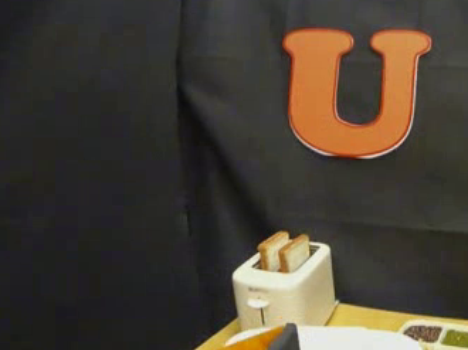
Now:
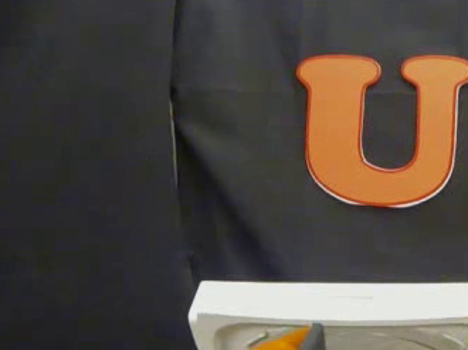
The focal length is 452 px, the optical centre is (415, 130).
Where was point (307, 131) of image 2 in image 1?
[289, 92]
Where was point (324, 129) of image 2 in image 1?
[303, 91]
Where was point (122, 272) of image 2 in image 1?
[125, 215]
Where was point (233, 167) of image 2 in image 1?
[225, 125]
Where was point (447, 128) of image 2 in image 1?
[407, 91]
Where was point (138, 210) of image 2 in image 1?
[141, 160]
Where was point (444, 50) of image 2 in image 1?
[407, 25]
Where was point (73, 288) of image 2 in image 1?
[80, 227]
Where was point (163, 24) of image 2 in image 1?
[170, 2]
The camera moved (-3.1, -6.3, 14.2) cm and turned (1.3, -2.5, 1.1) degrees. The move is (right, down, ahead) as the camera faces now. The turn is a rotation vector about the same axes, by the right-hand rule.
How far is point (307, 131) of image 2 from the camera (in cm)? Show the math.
Match in image 1: (289, 92)
Lens distortion: too large to triangulate
Depth by eye ≈ 78.2 cm
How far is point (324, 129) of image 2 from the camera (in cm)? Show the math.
Match in image 1: (303, 91)
Lens distortion: too large to triangulate
Depth by eye ≈ 77.8 cm
